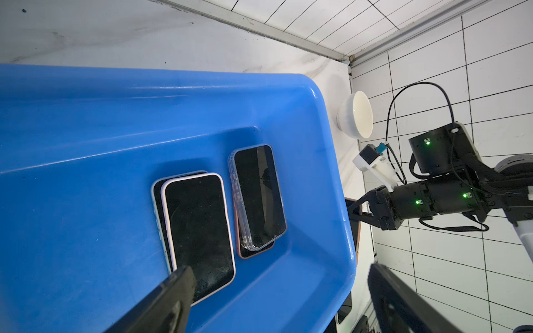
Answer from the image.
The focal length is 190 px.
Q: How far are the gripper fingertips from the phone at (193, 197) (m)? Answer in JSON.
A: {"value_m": 0.170}
